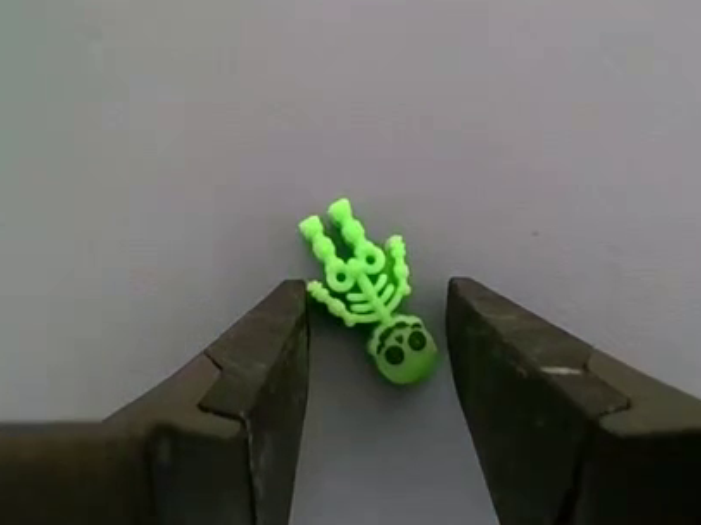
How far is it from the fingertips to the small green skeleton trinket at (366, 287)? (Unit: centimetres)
1.1 centimetres
